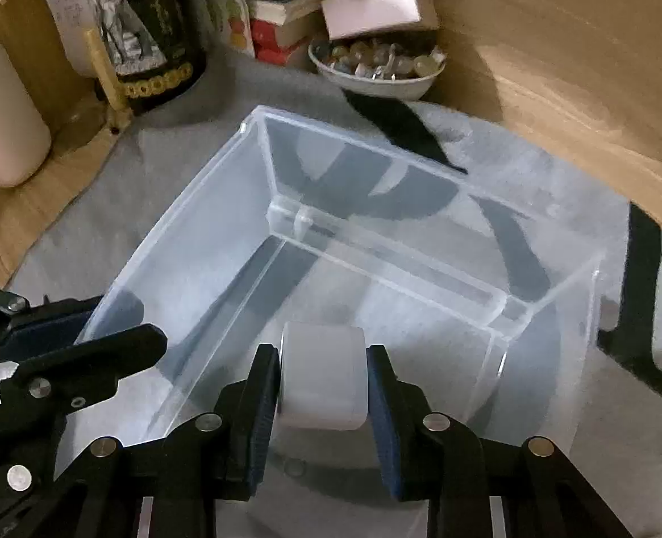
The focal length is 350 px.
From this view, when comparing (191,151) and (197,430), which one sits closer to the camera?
(197,430)

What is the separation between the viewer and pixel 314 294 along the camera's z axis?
0.181 m

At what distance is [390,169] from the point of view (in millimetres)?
137

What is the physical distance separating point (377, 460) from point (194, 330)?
0.360ft

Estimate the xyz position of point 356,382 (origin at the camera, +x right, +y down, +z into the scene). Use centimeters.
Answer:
(0.8, 3.7, 11.0)

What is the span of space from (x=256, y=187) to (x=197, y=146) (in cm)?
10.1

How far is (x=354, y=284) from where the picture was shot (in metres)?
0.184

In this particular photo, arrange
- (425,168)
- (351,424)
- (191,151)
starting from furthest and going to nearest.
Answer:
1. (191,151)
2. (425,168)
3. (351,424)

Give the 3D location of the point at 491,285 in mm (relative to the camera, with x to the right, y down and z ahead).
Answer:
(81, 8, 165)

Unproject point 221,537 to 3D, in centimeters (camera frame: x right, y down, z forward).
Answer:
(-4.9, 12.5, 12.1)

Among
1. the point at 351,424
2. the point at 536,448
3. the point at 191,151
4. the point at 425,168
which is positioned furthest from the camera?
the point at 191,151

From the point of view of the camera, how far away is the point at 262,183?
165 millimetres

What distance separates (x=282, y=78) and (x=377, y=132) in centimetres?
8.2

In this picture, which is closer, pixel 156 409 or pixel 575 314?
pixel 575 314

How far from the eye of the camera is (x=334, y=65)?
0.224 meters

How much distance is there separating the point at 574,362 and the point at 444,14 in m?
0.276

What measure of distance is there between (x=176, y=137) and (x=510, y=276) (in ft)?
0.775

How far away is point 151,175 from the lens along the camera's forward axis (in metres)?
0.221

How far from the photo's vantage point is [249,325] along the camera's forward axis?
6.78 inches

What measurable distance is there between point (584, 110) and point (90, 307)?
35.5 centimetres

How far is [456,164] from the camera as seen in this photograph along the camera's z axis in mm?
230

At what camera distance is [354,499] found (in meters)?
0.134

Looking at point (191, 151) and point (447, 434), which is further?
point (191, 151)
